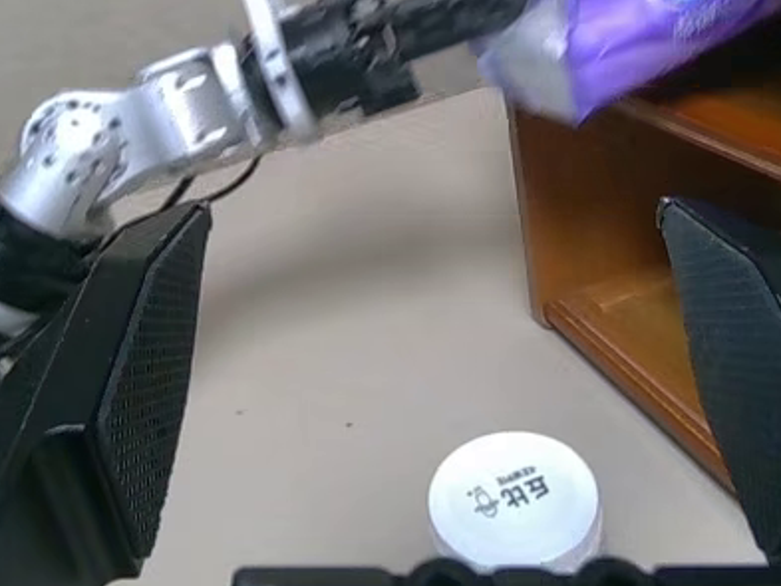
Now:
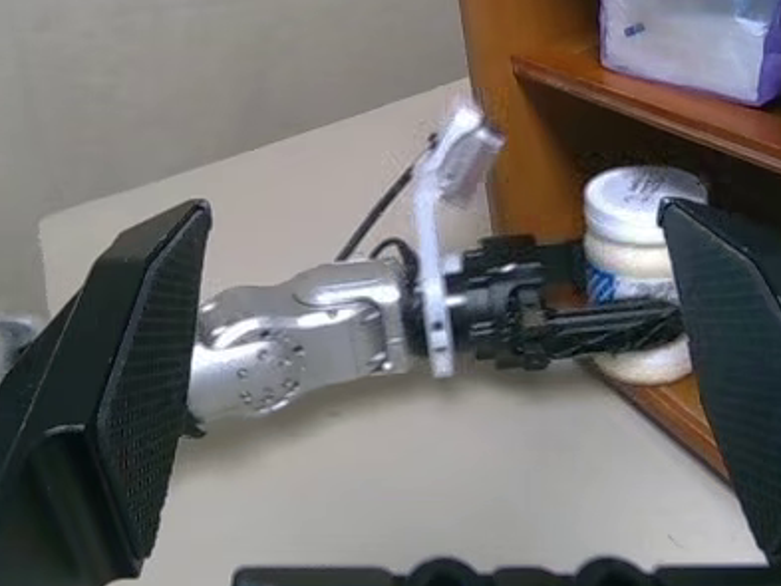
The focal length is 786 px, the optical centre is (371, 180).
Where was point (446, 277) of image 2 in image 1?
moved
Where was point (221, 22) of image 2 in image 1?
hidden
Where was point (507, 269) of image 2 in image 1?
moved
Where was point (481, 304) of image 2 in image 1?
moved
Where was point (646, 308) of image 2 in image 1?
hidden
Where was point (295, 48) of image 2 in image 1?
hidden
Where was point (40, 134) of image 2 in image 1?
hidden
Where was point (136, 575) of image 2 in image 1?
on the gripper
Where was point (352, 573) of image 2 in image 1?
on the gripper
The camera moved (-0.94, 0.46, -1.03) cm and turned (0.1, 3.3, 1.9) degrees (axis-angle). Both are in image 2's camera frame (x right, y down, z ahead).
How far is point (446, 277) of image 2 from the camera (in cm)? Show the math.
Match in image 1: it moved, so can't triangulate
Depth ≈ 35.6 cm
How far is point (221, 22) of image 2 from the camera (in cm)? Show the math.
Match in image 1: hidden, so can't triangulate
Depth ≈ 88.1 cm
